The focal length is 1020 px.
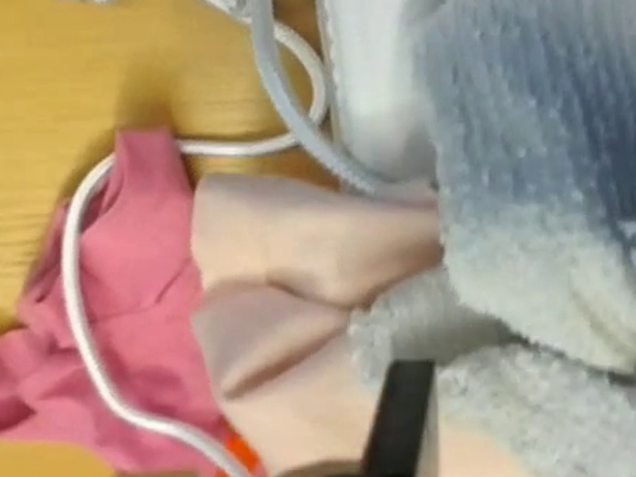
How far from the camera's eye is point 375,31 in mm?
257

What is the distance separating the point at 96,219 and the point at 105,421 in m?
0.091

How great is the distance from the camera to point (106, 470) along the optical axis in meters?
0.535

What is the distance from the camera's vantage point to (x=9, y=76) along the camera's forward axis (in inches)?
17.03

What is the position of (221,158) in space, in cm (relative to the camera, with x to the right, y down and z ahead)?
(-3.8, -3.3, 44.7)

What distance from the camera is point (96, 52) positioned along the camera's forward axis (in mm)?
426

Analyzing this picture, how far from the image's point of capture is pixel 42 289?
0.469 metres

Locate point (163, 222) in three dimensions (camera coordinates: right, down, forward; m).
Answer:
(-0.061, -0.006, 0.446)

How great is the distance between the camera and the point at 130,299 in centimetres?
46.7

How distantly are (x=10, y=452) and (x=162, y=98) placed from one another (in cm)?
20.3

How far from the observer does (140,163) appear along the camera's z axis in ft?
1.441

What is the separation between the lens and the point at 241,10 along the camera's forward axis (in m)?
0.413

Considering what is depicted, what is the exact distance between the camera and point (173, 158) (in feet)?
1.447

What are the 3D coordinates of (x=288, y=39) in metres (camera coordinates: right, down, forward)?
(-0.010, -0.077, 0.416)
